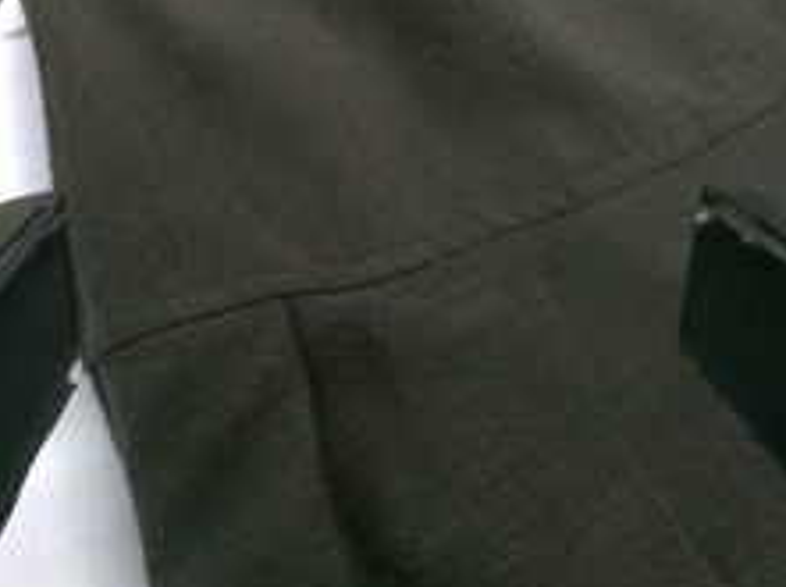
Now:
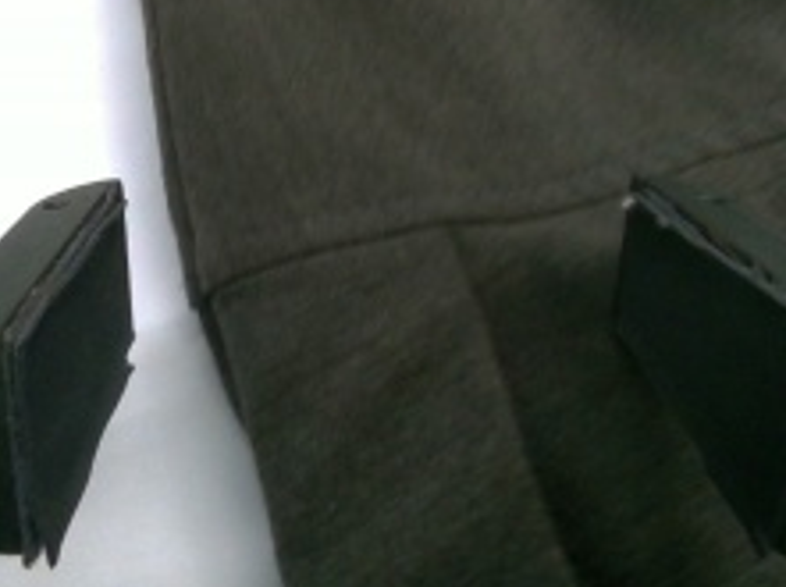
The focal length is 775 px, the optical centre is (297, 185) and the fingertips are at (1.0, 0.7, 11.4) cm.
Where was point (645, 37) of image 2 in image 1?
[459, 132]
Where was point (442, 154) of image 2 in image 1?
[286, 237]
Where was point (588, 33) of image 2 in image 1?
[413, 129]
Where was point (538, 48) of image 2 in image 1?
[371, 143]
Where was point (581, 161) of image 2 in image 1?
[399, 239]
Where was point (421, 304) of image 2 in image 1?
[258, 364]
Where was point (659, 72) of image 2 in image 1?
[467, 162]
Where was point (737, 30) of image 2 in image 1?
[529, 125]
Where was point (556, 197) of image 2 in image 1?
[376, 270]
